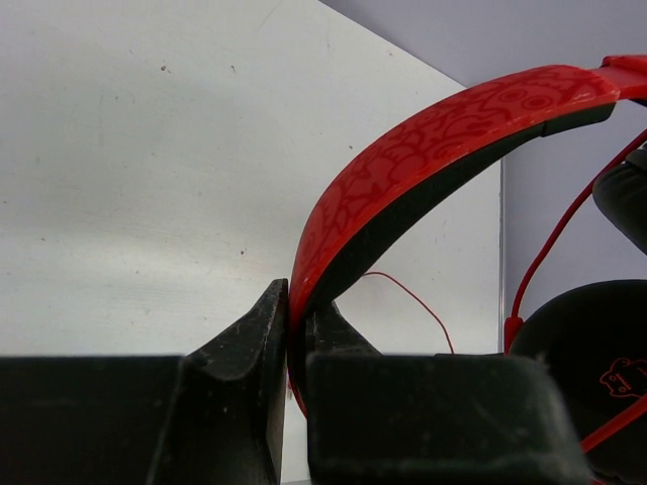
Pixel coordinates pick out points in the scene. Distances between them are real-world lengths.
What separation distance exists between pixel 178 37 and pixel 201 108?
0.09 m

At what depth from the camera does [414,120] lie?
3.91 inches

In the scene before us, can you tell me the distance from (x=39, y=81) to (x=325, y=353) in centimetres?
47.8

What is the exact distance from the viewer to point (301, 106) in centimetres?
57.7

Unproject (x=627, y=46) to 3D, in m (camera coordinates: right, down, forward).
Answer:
(0.520, -0.333, 0.657)

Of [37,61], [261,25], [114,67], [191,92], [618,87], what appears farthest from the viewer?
[261,25]

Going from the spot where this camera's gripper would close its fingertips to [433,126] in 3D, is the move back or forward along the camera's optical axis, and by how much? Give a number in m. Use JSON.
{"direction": "back", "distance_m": 0.056}

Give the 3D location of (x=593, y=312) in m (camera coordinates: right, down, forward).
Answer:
(0.109, 0.026, 0.154)

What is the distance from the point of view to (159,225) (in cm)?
45.8

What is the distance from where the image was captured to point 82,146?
0.42 meters

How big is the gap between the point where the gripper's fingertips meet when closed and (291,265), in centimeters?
39.5

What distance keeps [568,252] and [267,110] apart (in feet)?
2.04

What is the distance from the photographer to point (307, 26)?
23.49 inches

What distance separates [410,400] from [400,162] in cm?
7.0

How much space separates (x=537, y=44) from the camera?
66.9 centimetres

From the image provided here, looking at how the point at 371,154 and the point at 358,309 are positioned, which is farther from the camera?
the point at 358,309

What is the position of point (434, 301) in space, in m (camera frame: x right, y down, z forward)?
(0.204, 0.095, 0.684)

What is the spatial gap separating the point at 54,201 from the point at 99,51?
17.9cm

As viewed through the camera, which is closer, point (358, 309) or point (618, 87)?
point (618, 87)

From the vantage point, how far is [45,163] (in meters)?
0.40

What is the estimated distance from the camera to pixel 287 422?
0.52 meters

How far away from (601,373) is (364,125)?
1.799 feet

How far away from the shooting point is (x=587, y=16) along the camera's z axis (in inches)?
23.70

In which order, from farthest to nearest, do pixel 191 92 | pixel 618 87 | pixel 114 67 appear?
pixel 191 92 → pixel 114 67 → pixel 618 87

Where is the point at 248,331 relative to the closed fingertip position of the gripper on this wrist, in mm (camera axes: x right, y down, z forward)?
(-11, 4, -55)

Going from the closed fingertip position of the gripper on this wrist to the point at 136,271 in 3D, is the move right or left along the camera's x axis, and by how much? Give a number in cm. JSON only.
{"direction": "left", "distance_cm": 19.4}

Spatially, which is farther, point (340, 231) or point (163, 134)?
point (163, 134)
